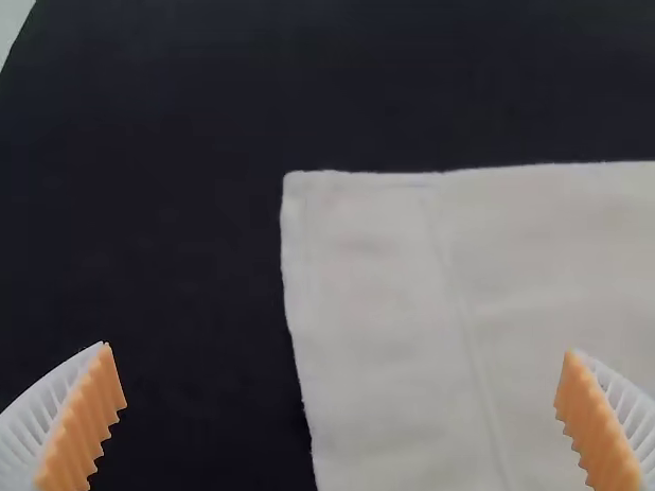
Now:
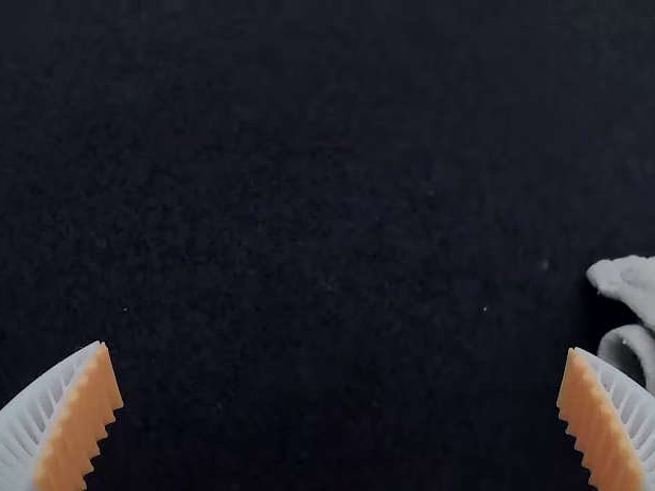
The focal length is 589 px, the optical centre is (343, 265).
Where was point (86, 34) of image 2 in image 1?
[59, 195]
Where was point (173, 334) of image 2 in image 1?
[136, 481]
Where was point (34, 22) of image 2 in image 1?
[15, 175]
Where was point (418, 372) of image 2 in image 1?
out of view
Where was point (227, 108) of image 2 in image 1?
[176, 283]
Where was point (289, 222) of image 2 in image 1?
[223, 392]
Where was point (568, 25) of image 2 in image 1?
[515, 145]
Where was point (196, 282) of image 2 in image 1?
[152, 442]
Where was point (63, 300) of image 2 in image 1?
hidden
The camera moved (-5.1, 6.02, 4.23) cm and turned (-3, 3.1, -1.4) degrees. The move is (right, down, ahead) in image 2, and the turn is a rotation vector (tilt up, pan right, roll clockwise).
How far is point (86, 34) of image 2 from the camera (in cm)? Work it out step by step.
In image 1: (59, 195)
Lens distortion: too large to triangulate
Estimated depth ~ 26.0 cm
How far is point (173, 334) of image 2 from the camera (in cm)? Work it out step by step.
In image 1: (136, 481)
Lens distortion: too large to triangulate
Estimated depth ~ 19.0 cm
